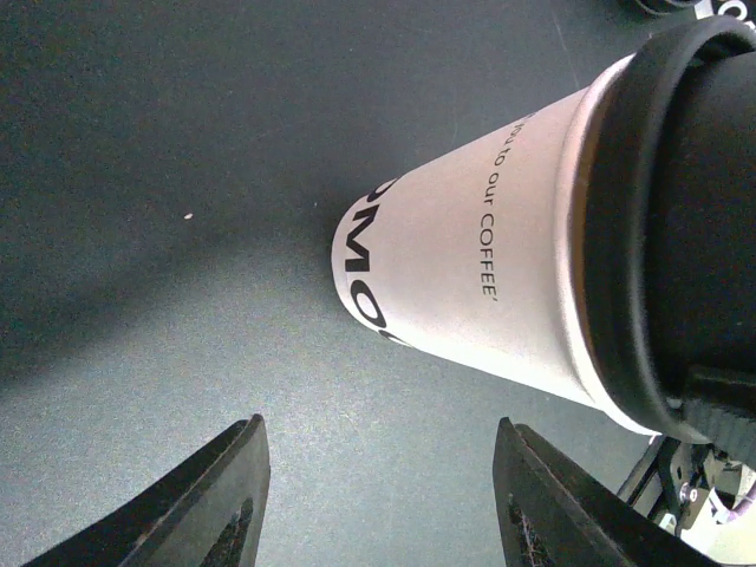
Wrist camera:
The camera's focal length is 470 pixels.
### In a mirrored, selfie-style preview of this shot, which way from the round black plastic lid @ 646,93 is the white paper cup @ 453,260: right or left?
Right.

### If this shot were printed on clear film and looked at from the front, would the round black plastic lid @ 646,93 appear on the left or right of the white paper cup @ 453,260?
Right.

